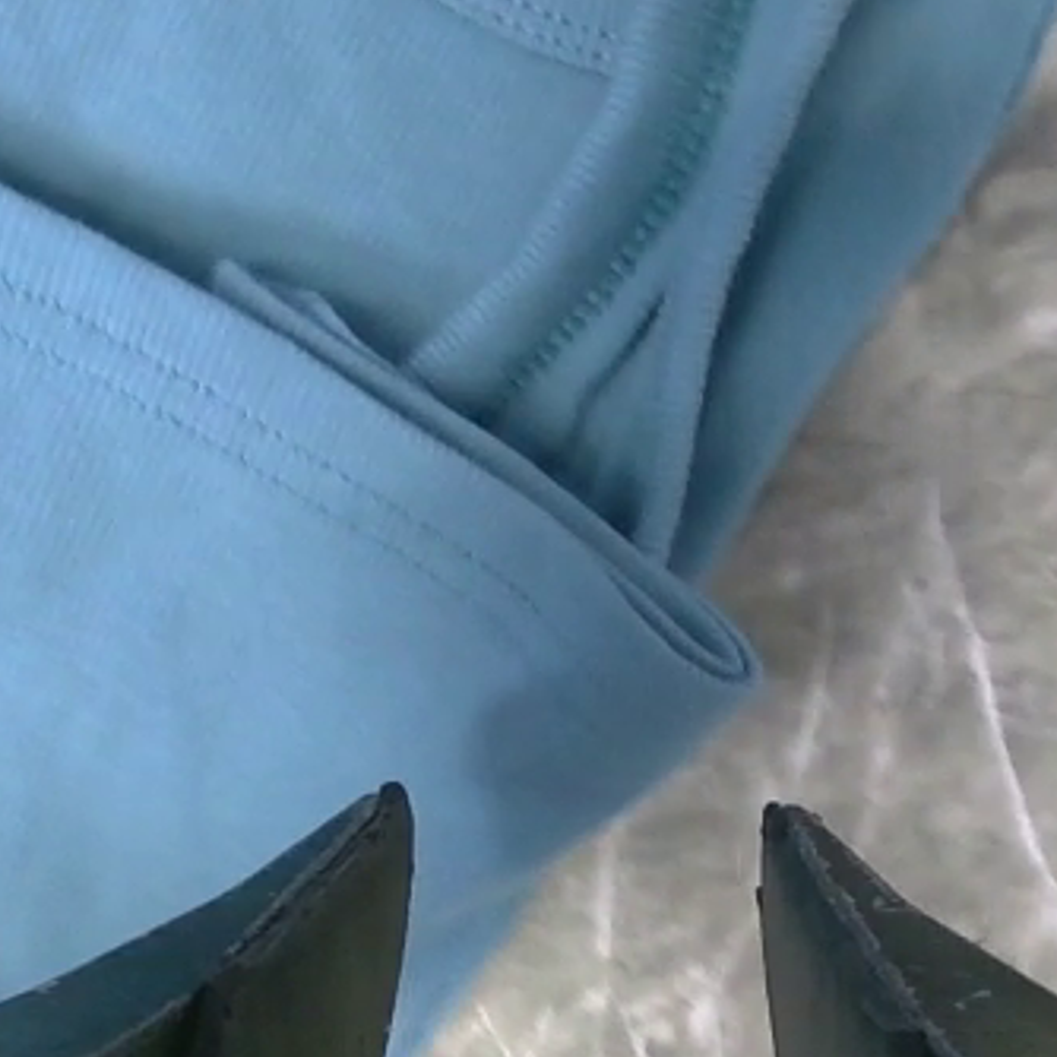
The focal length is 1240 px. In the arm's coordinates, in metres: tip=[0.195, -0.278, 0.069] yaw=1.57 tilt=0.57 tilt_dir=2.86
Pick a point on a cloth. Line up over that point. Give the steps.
Cloth: at (216, 378)
Where the gripper would land: (554, 727)
Gap right in the picture ~ -0.042 m
Gap up in the picture ~ 0.050 m
Picture right, in the arm's axes = (cos(yaw), sin(yaw)) = (cos(1.57), sin(1.57)) = (0.001, 1.000)
Picture up, in the arm's axes = (-sin(yaw), cos(yaw)) = (-1.000, 0.001)
Move = gap right * picture right + gap up * picture up = -0.042 * (0.001, 1.000) + 0.050 * (-1.000, 0.001) = (-0.050, -0.042) m
Target = tip + move = (0.195, -0.278) + (-0.050, -0.042) = (0.145, -0.320) m
Length of the move = sqrt((-0.050)**2 + (-0.042)**2) = 0.065 m
Lined up before moving (within 0.02 m)? 0.065 >= 0.02, so no
